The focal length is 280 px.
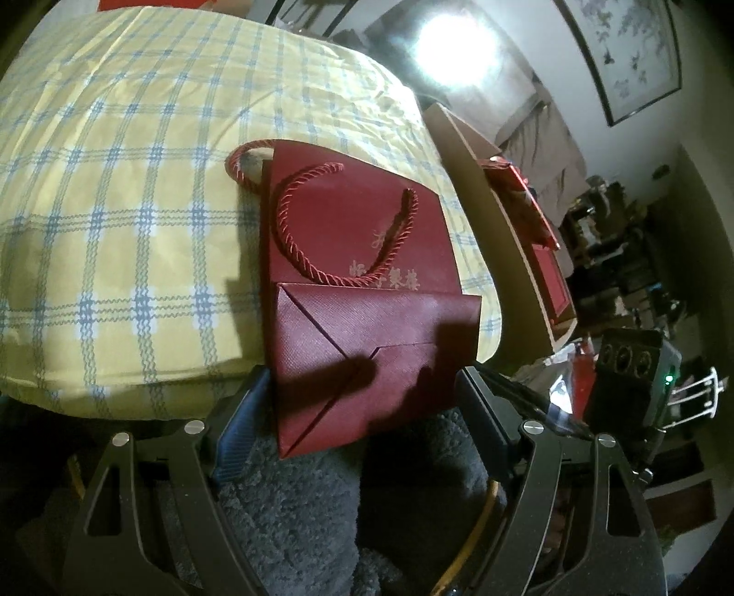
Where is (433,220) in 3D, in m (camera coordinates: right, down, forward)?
(0.054, -0.059, 0.215)

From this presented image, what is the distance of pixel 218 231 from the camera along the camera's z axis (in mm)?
136

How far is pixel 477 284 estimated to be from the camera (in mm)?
268

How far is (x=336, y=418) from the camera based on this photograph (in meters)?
0.123

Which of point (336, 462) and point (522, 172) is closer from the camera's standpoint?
point (336, 462)

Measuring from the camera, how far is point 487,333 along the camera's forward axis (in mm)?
254

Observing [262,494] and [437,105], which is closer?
[262,494]

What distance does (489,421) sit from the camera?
77 mm

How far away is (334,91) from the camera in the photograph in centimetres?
24.9

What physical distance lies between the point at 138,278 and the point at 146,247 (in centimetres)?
1.7

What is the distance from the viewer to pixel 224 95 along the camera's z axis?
0.162 meters

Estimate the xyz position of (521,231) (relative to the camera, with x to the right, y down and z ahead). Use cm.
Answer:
(21.4, -8.7, 33.9)

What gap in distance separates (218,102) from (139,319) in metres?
0.169

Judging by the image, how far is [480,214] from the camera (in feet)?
1.070

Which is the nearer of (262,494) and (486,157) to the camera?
(262,494)

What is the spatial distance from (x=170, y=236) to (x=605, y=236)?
336.1cm

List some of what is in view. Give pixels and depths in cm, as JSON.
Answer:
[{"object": "flat red paper bag", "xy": [358, 275], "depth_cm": 15.6}]

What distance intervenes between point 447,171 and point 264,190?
28.3 cm
